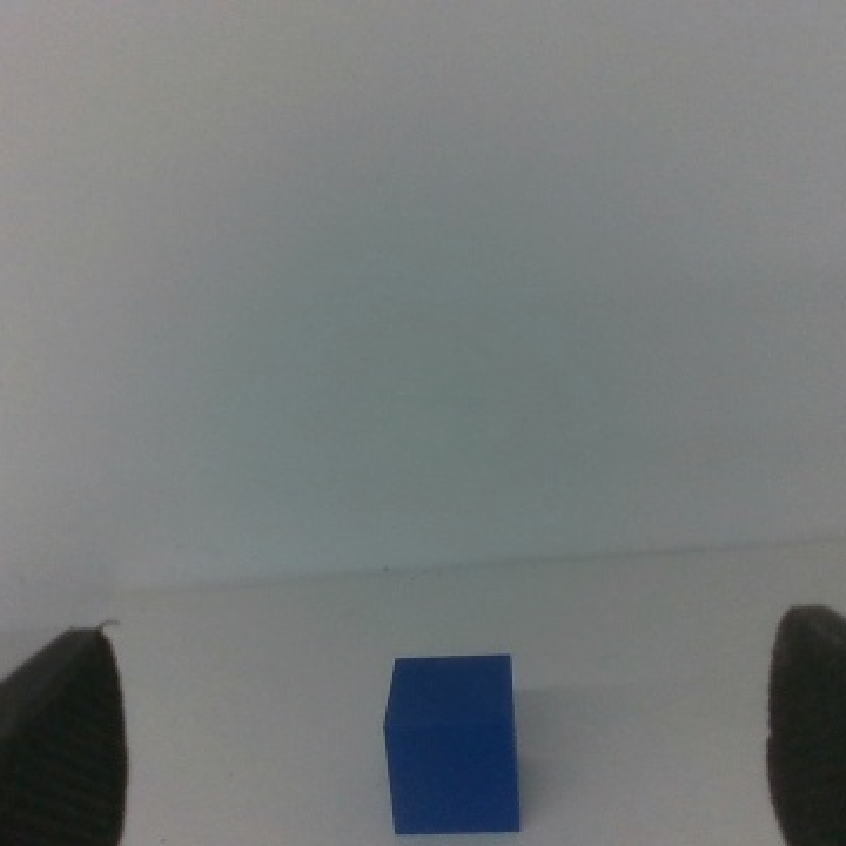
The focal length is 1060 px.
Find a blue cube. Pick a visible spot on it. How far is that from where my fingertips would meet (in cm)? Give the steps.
Where the fingertips would meet: pixel (445, 700), depth ≈ 11.9 cm
Blue cube: pixel (450, 741), depth ≈ 41.2 cm
Forward = object depth - fingertip depth = 41.2 - 11.9 = 29.3 cm
Right of the fingertips ≈ 1.2 cm
Down from the fingertips ≈ 9.2 cm
Total distance = sqrt(forward^2 + right^2 + down^2) = sqrt(29.3^2 + 1.2^2 + 9.2^2) = 30.7 cm
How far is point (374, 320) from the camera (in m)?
0.61
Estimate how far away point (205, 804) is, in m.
0.47
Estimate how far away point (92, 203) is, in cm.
59.1
